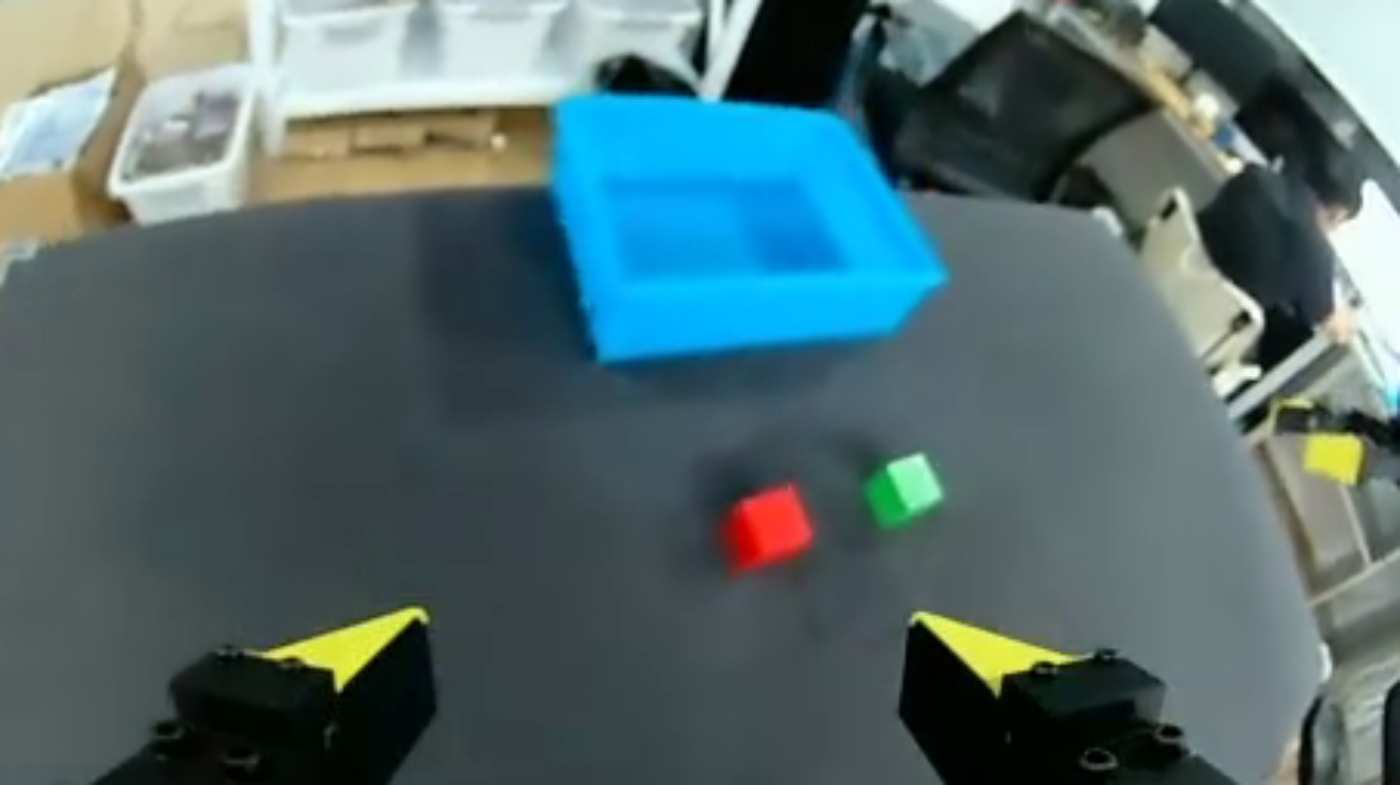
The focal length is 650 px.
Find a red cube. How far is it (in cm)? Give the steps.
Pixel: (764, 523)
Edge pixels: (722, 543), (807, 515)
Apparent span = √((807 − 722)² + (543 − 515)²) = 89 px
Physical span ≈ 4.7 cm
Distance = focal length × physical span ÷ apparent span = 650 × 4.7 ÷ 89 = 34.3 cm
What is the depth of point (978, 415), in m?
0.442
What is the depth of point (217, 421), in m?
0.279
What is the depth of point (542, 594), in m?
0.293
